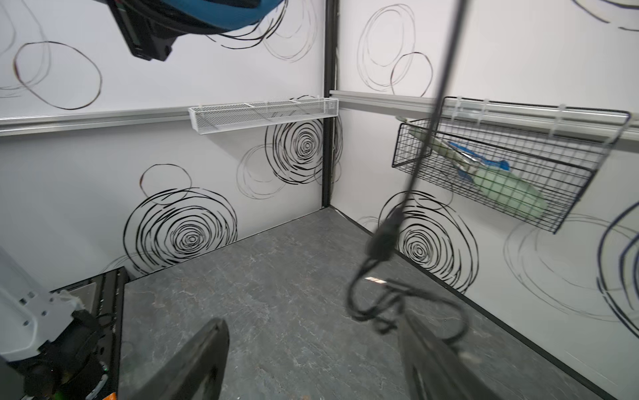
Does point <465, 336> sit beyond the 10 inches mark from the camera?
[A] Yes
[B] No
A
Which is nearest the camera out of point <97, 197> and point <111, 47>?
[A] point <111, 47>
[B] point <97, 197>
A
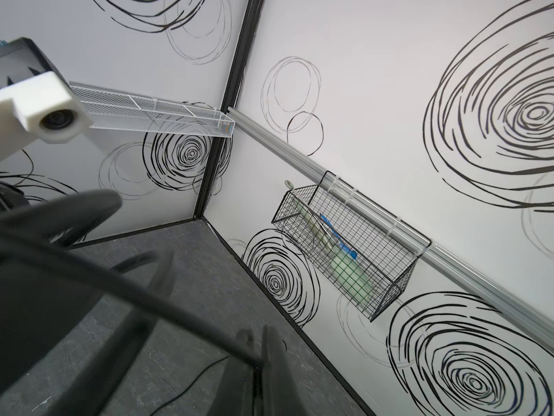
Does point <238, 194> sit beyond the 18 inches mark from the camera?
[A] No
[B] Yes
B
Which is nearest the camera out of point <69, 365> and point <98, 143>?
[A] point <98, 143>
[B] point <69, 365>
B
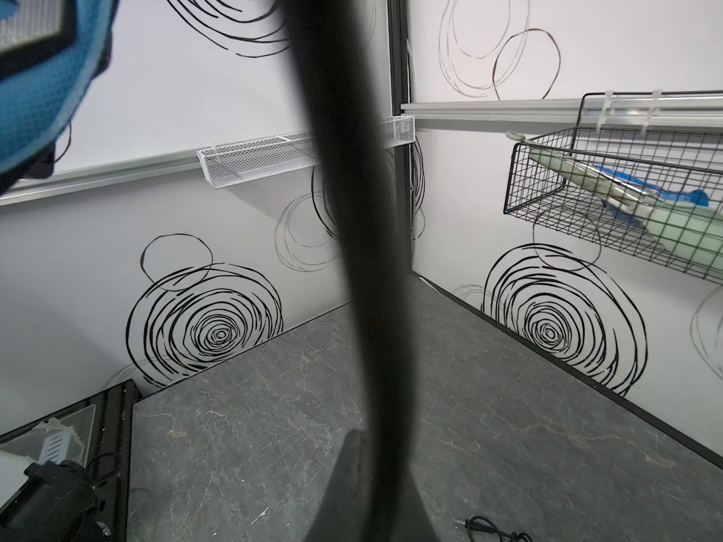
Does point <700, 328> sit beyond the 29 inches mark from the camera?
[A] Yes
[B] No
B
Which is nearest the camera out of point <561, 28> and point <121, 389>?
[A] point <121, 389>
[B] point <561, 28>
B
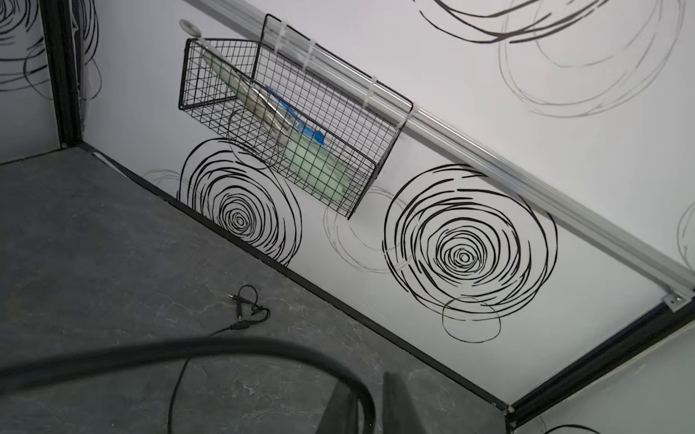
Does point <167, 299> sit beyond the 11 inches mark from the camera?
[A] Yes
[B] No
A
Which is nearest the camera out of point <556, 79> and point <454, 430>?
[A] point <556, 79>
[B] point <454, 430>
A
